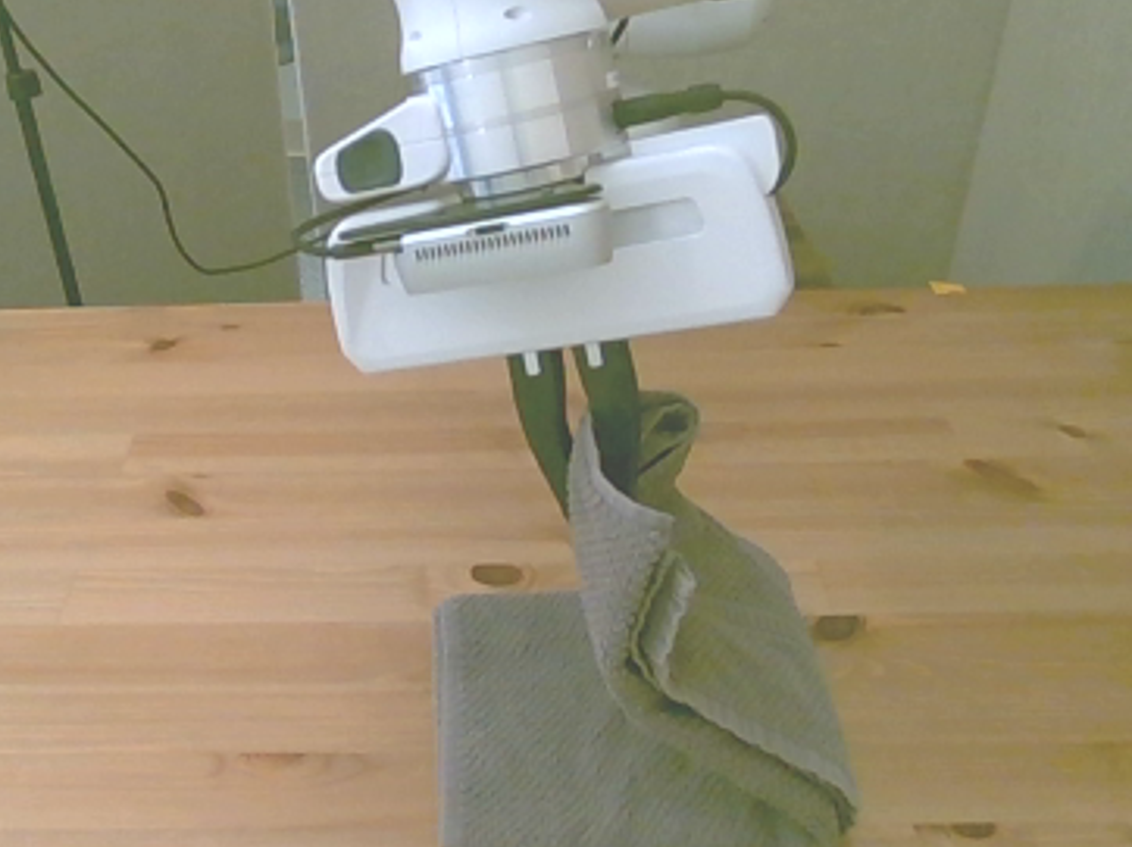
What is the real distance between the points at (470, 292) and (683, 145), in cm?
11.0
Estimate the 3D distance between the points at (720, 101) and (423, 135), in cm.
12.0
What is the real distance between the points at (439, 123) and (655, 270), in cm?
10.7
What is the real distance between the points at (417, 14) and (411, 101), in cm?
3.5
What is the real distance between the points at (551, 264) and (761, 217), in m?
0.09
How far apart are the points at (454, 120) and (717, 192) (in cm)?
10.8
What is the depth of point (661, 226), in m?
0.49
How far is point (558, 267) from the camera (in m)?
0.51
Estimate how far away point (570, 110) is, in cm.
47.9
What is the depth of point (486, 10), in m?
0.47
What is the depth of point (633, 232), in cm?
50.0
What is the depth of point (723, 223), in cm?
48.4
